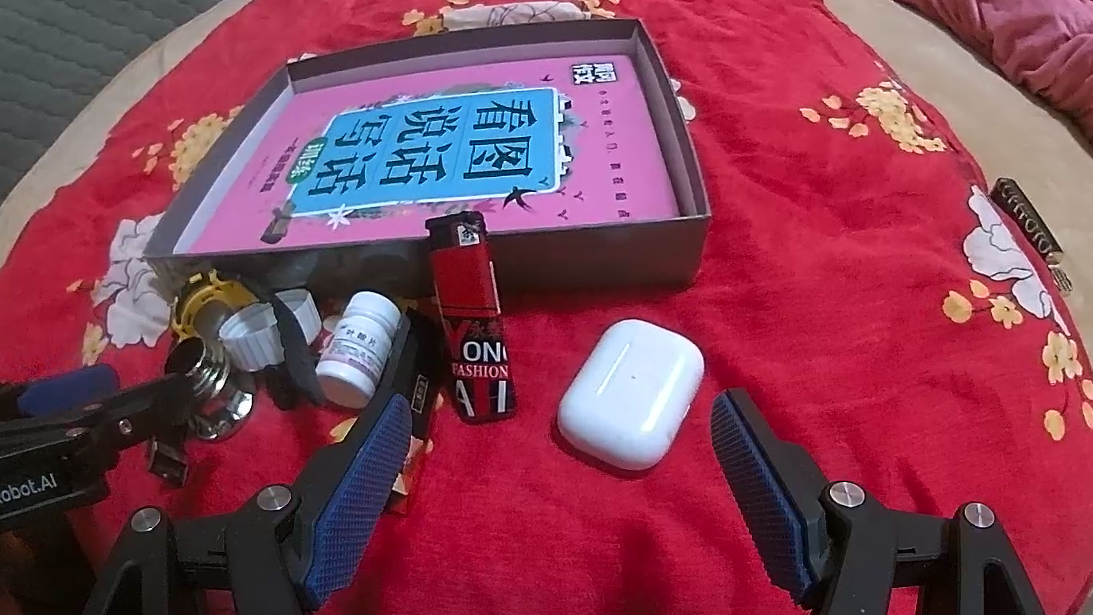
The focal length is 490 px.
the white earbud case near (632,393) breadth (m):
0.043
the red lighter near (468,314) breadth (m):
0.023
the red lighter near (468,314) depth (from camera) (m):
0.180
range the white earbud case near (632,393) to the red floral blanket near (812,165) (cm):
18.9
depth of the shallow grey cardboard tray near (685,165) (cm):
23.1
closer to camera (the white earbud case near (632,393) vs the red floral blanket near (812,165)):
white earbud case
